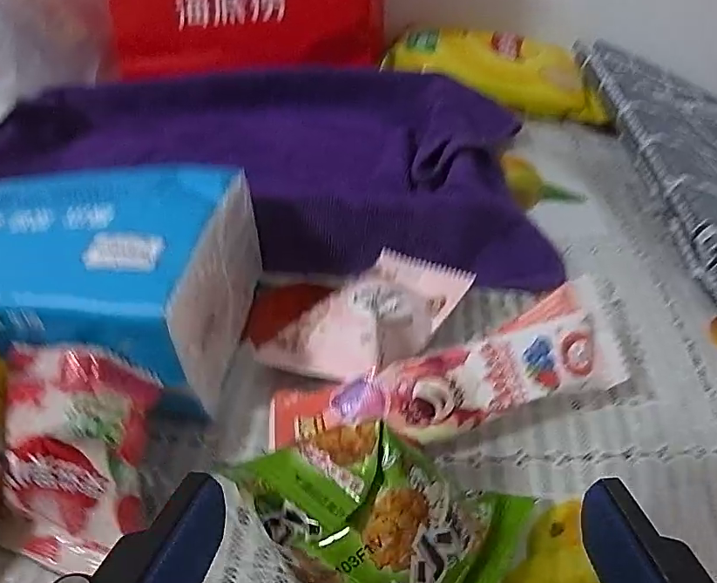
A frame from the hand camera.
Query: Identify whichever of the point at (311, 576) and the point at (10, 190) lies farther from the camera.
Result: the point at (10, 190)
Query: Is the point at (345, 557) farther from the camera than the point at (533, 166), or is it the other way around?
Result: the point at (533, 166)
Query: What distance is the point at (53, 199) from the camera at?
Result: 18.9 centimeters
